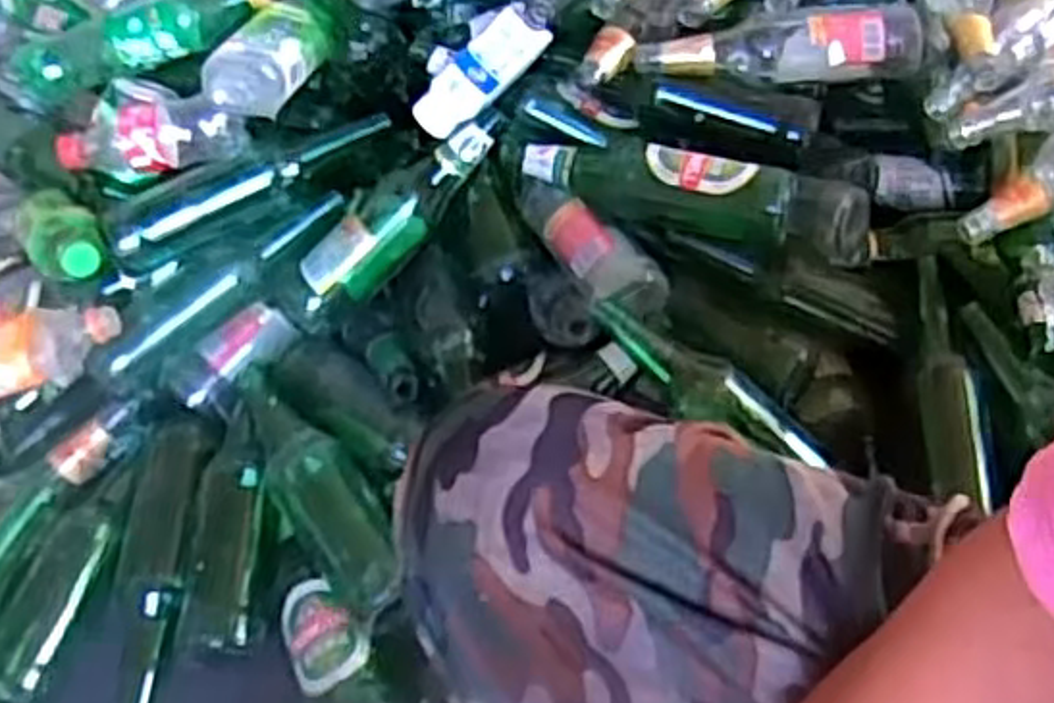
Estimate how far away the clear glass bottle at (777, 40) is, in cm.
106.5
